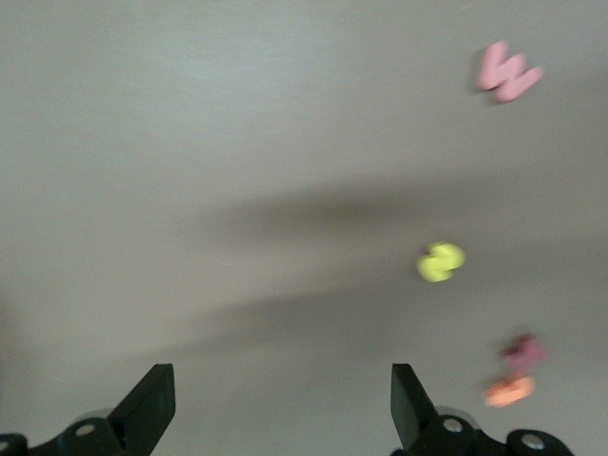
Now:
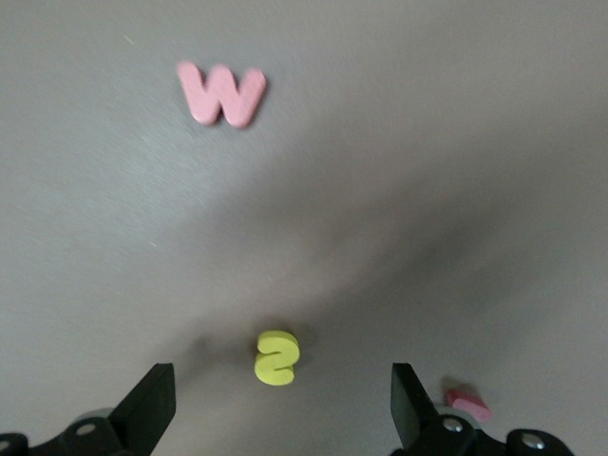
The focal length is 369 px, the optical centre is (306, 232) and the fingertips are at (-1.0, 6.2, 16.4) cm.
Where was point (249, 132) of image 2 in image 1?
[503, 107]
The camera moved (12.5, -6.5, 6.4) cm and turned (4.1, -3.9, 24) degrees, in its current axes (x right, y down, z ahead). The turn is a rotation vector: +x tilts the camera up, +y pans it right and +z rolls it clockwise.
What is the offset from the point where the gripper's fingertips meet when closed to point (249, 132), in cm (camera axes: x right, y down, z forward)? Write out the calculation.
In image 1: (503, 107)
Lens distortion: small
Without the rotation = (503, 107) rotated by (-4.1, 3.9, -24) degrees = (465, 57)
Parallax in x = 465 - 249 = 216 px
Pixels from centre = 465 - 306 = 159 px
Depth = (focal length * move right - pixels from centre * move ahead) / parallax = (369 * 12.5 - 159 * 6.4) / 216 = (4612.5 - 1017.6) / 216 = 3594.9 / 216 = 16.6 cm
Right of the camera = (x - centre x) * depth / focal length = (249 - 306) * 16.6 / 369 = -2.6 cm
Down from the camera = (y - centre y) * depth / focal length = (132 - 232) * 16.6 / 369 = -4.5 cm
From the fingertips = (right, down, depth) - fingertips = (-2.6, -4.5, 16.6) - (-1.0, 6.2, 16.4) = (-1.6, -10.7, 0.2) cm
If I closed now, would that point be between the fingertips? no
